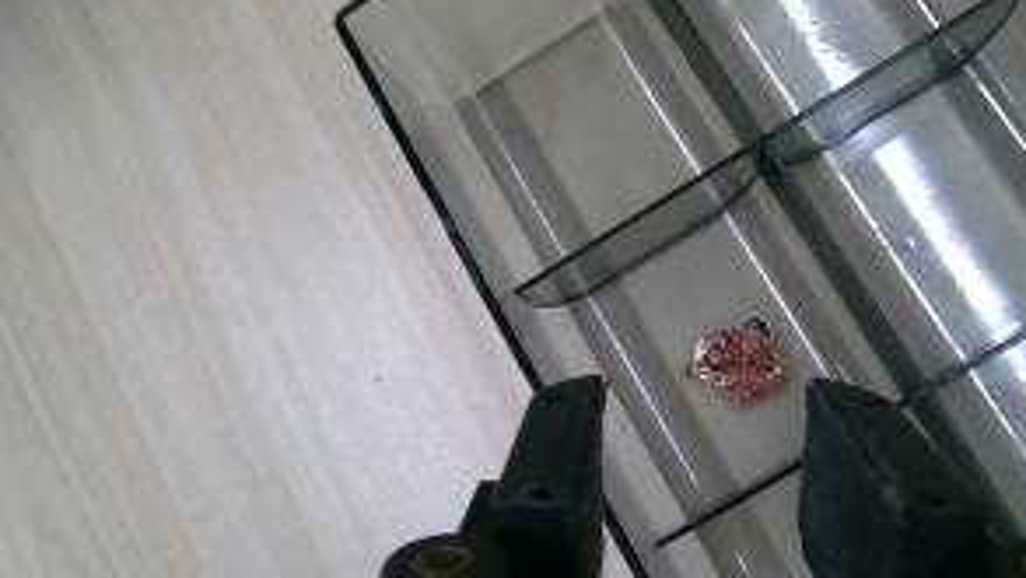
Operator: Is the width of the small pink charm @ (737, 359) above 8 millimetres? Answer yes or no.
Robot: yes
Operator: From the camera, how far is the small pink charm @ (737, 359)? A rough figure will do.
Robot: That's 17 centimetres.
